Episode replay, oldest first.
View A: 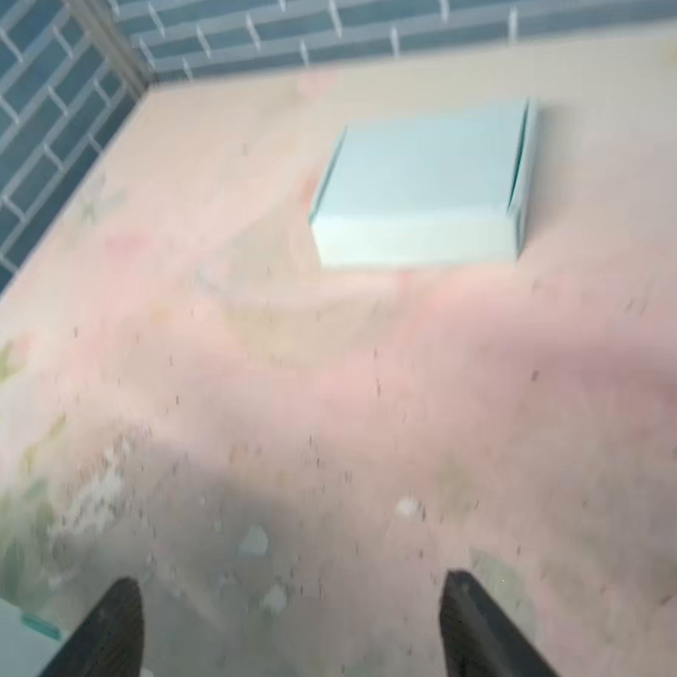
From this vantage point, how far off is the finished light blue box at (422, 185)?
around 366 millimetres
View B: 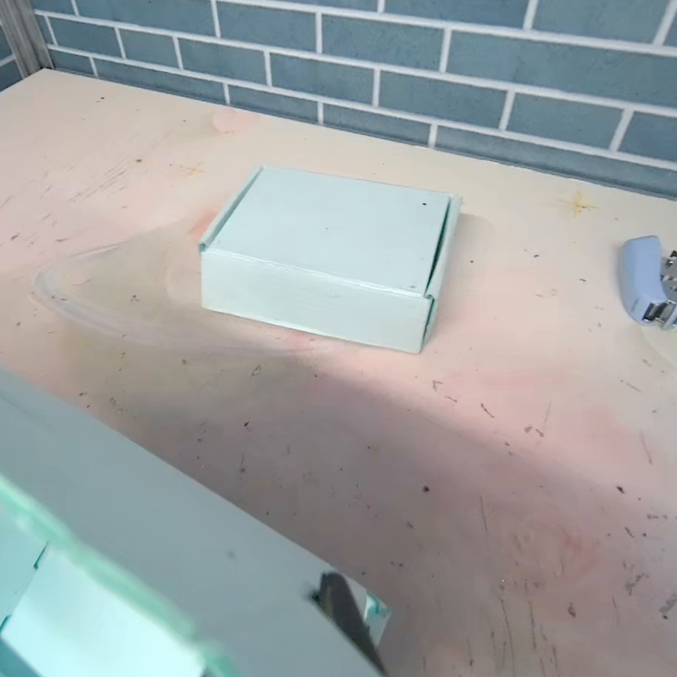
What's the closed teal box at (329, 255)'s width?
around 156 millimetres
